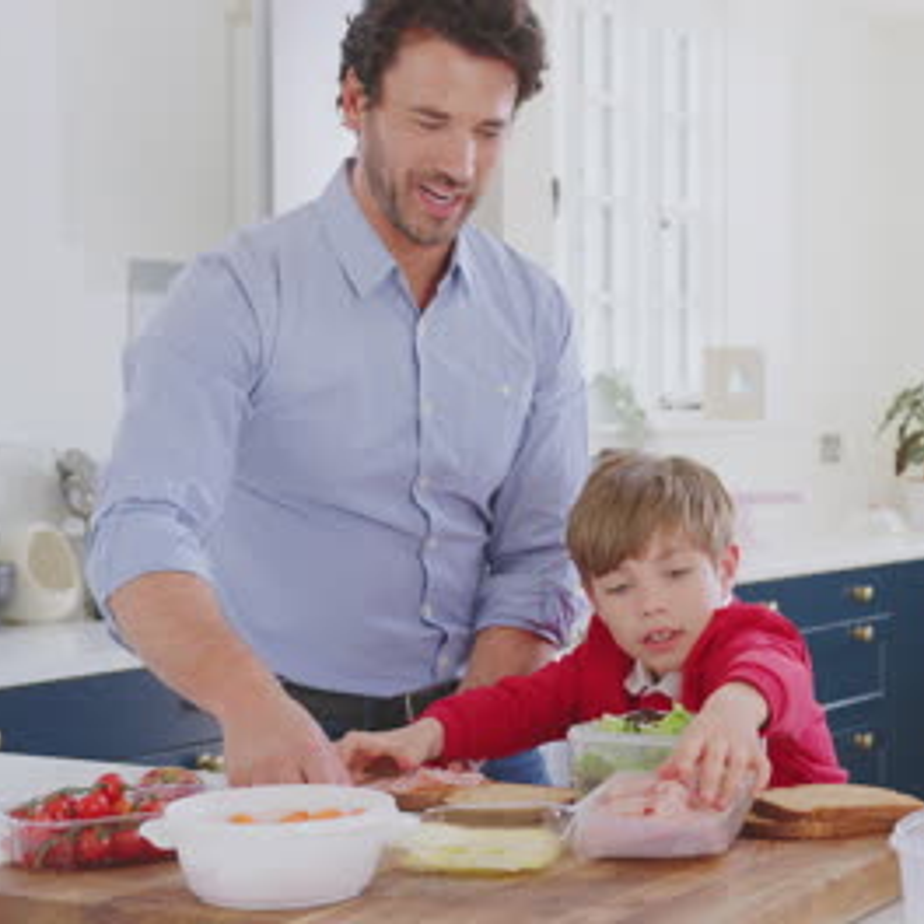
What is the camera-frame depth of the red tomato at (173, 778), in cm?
171.9
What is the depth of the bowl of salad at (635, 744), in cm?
170.8
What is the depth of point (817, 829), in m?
1.592
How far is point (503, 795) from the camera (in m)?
1.752
